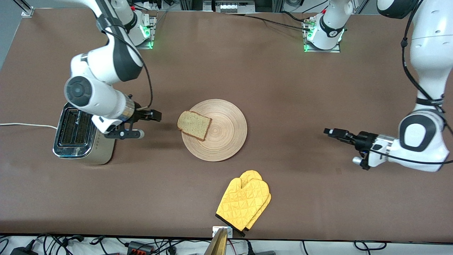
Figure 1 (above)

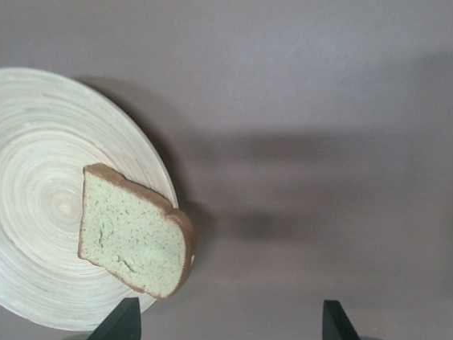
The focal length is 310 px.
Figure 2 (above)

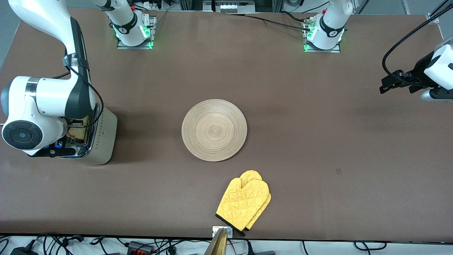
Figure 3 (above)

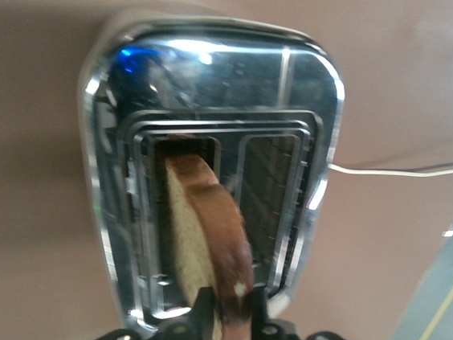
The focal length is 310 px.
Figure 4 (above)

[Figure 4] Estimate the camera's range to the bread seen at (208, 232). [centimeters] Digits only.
14.7
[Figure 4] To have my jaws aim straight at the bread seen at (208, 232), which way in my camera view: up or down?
up
